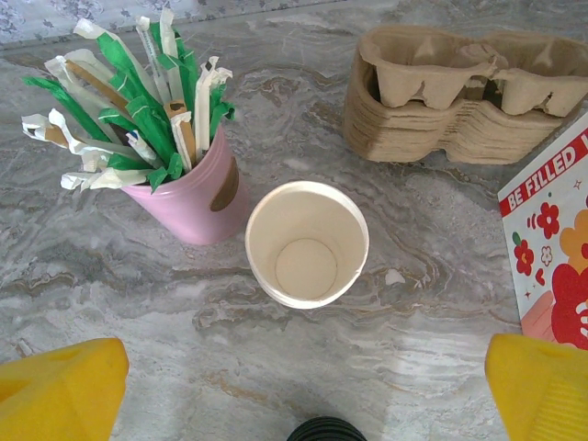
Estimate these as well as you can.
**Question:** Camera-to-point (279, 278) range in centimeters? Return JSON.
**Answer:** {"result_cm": 35.1}

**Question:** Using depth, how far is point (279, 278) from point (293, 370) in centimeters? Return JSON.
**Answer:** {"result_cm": 10.2}

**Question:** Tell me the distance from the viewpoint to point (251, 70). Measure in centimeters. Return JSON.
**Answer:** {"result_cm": 50.6}

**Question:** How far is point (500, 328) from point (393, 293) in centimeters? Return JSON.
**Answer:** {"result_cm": 11.6}

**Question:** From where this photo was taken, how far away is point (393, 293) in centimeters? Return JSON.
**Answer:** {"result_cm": 39.5}

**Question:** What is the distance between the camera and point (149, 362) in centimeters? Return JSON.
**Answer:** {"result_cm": 38.0}

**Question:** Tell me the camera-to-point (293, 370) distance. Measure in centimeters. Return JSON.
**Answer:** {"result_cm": 37.2}

